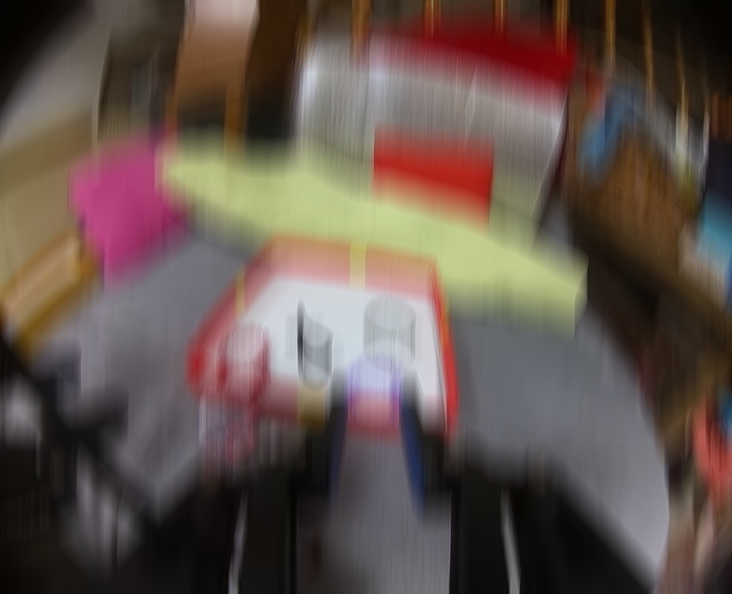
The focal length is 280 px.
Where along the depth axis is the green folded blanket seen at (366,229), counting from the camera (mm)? It's roughly 447 millimeters from the lens.
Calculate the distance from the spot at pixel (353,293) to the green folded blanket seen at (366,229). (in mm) Close to 120 millimeters.
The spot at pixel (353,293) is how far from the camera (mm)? 406 millimeters or so.
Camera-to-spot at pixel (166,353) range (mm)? 263 millimeters.
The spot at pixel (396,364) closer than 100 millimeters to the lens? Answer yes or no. no
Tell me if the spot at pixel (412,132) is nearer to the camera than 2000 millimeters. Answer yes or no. yes
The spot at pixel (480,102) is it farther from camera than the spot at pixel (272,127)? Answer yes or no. no
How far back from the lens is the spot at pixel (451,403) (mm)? It's 253 millimeters away.
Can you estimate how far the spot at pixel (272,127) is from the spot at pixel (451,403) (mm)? That's roughly 1130 millimeters.
